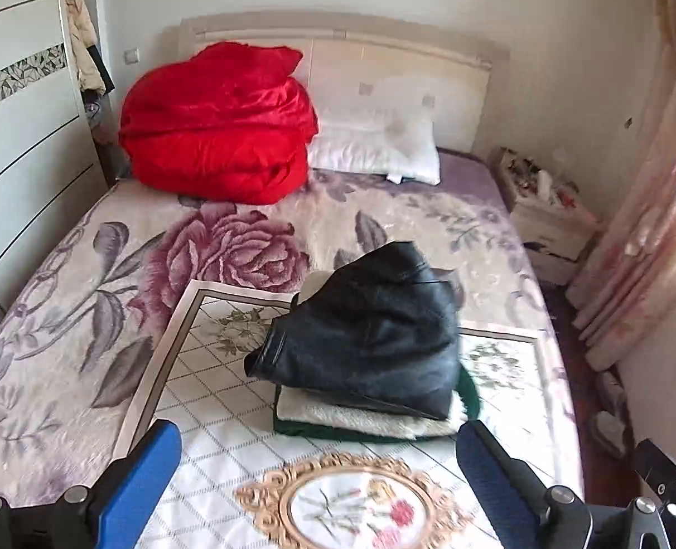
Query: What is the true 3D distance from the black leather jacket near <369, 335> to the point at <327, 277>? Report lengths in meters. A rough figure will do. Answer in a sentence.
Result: The real-world distance between the black leather jacket near <369, 335> and the point at <327, 277> is approximately 0.15 m.
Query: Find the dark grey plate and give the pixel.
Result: I can't see the dark grey plate here.
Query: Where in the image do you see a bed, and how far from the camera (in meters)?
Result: <34, 335>, 0.56 m
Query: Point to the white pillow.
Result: <375, 149>
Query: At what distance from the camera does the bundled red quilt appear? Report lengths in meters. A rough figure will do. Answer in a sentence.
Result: From where the picture was taken, the bundled red quilt is about 0.82 m away.
